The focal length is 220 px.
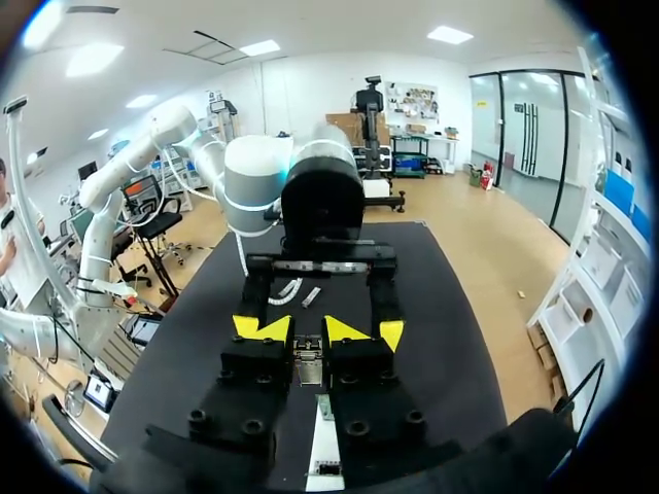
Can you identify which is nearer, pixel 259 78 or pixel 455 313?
pixel 455 313

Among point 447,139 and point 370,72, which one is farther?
point 447,139

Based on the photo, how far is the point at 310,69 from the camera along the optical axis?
2808 mm

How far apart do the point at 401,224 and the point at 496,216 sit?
240.6 centimetres

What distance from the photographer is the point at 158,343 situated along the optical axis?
33.8cm

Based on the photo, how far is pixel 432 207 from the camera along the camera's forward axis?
234.3 cm

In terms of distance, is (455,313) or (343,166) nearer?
(343,166)

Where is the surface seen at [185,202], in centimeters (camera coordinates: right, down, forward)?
(-228.7, -66.2, 330.0)

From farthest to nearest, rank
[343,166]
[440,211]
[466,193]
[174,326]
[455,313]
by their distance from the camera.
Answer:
[466,193] → [440,211] → [174,326] → [455,313] → [343,166]

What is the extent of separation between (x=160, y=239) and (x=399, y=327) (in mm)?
2797

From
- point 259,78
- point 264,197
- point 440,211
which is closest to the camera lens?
point 264,197

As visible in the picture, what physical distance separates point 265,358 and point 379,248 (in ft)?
0.47

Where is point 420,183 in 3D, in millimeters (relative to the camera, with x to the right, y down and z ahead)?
(1638, -880, 3051)

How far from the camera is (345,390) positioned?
0.06m

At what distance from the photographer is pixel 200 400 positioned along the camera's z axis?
244 mm

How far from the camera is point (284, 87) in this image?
3.02 meters

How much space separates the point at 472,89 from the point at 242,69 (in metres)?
4.31

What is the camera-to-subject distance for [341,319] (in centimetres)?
38.6

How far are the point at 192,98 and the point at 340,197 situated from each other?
4.80 m

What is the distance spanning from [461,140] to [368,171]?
269.1 centimetres

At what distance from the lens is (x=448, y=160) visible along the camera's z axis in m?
3.38

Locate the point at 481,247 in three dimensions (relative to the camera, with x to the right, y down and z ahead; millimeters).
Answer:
(1533, 72, 1590)

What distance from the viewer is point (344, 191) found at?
0.16m
